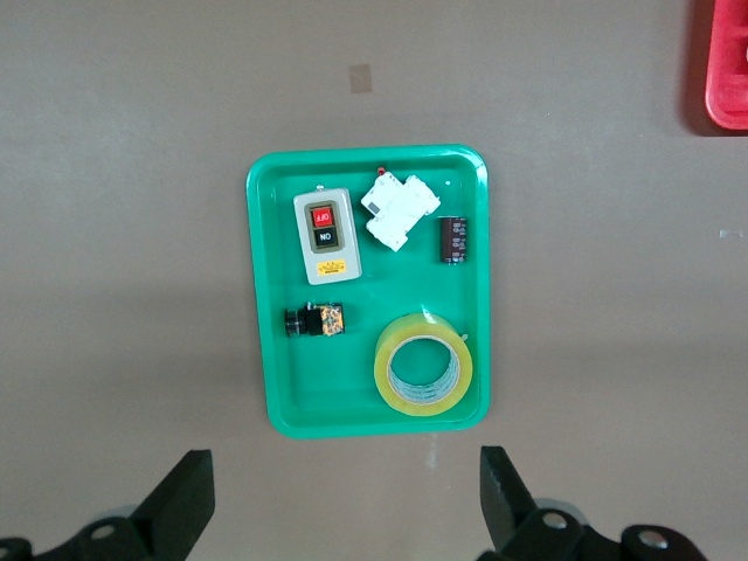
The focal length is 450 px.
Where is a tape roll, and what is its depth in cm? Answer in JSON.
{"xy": [427, 400], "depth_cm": 52.0}
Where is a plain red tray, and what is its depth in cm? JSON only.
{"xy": [726, 96], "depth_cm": 50.2}
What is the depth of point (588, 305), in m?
0.549
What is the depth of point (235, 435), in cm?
56.9
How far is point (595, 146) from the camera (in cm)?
51.6
